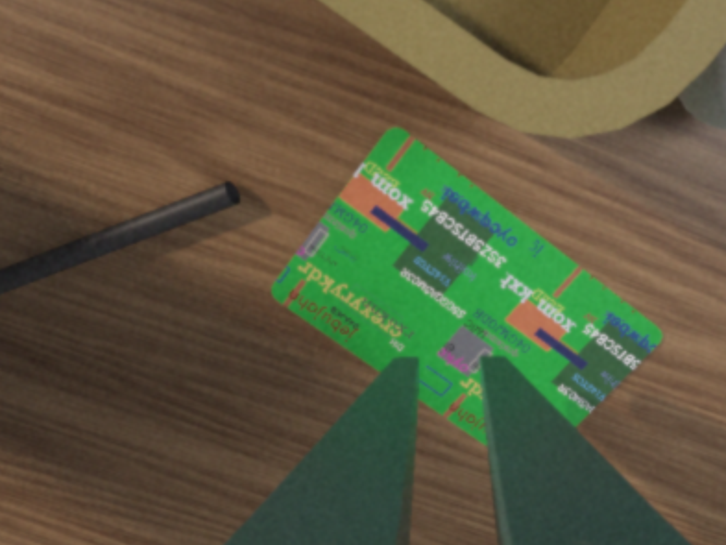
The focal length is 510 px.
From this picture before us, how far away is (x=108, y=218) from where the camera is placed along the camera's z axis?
13.5 cm

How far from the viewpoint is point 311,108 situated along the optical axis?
0.116 meters

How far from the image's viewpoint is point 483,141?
4.39 inches

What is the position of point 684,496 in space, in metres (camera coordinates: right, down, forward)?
(0.089, 0.061, 0.136)

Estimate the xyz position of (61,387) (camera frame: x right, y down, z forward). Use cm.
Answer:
(-8.0, 3.0, 15.5)

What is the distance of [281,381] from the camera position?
0.471 ft

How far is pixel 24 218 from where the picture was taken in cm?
13.9

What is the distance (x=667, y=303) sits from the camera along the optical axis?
4.63 inches

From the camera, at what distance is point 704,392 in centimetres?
12.4

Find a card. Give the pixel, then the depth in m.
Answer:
(457, 289), 0.125 m

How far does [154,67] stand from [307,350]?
3.05 inches

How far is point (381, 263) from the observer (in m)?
0.126
